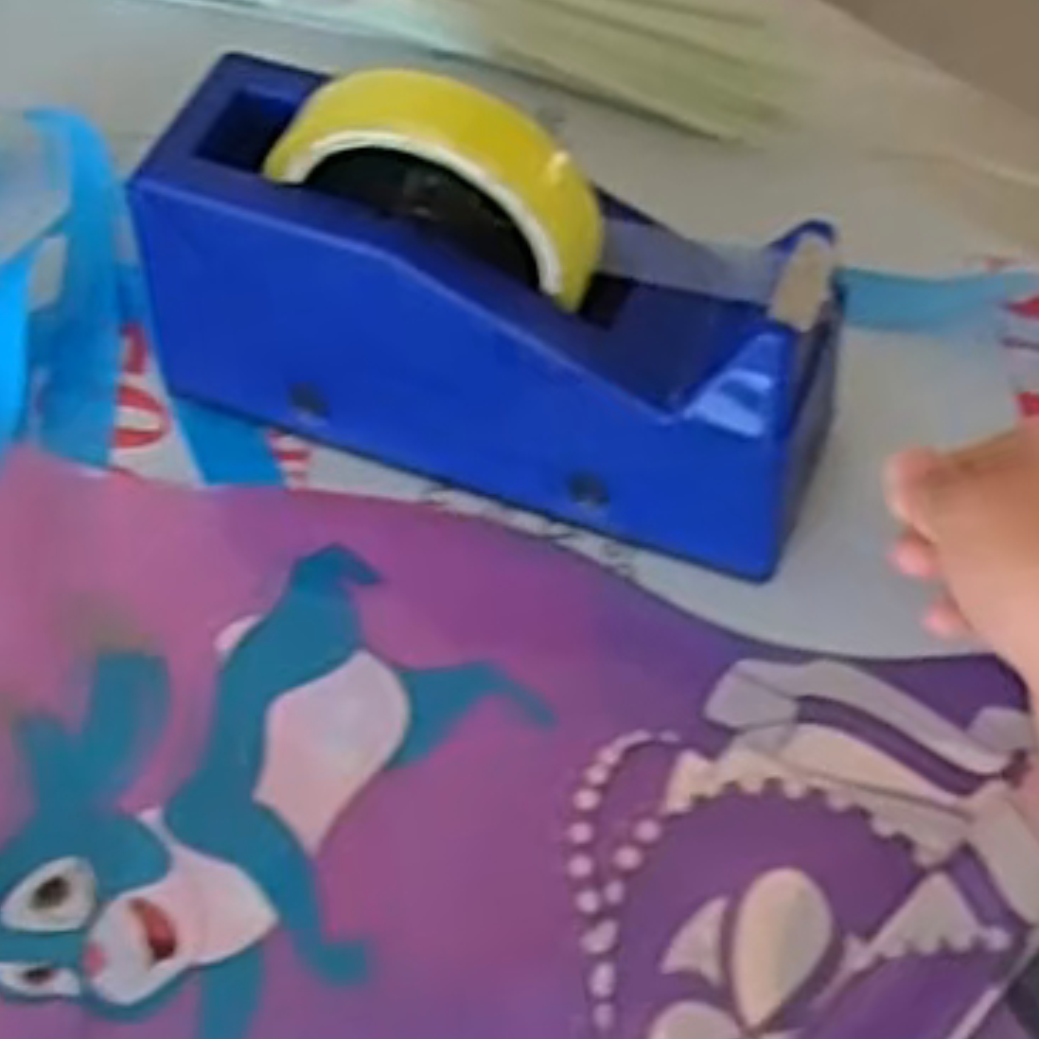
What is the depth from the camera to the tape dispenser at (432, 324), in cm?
50.8
